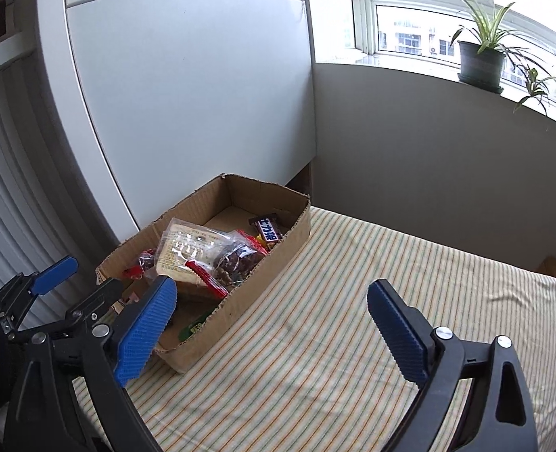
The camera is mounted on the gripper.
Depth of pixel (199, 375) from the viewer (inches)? 8.4 inches
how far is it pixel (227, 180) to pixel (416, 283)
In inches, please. 12.6 inches
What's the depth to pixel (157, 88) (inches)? 11.4 inches
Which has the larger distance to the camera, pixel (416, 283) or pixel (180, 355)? pixel (416, 283)
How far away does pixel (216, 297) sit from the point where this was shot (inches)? 9.9 inches
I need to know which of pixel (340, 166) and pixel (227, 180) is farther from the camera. pixel (340, 166)
